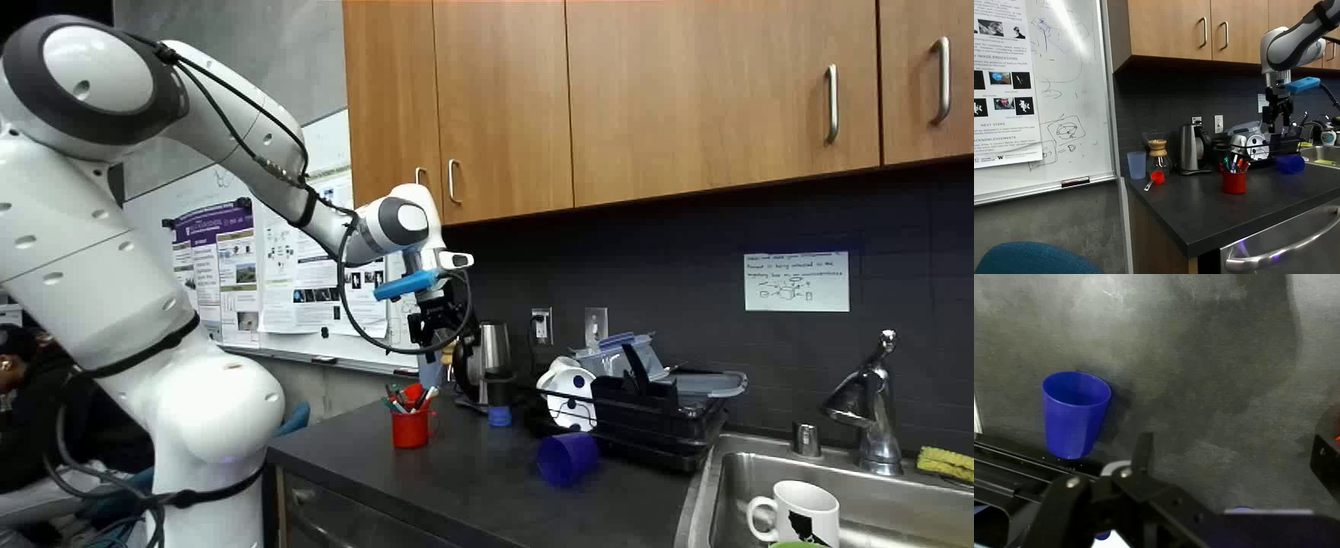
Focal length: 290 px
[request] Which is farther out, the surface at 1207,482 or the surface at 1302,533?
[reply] surface at 1207,482
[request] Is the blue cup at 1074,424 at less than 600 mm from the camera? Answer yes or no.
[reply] Yes.
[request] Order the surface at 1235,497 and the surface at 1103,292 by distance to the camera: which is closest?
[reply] surface at 1103,292
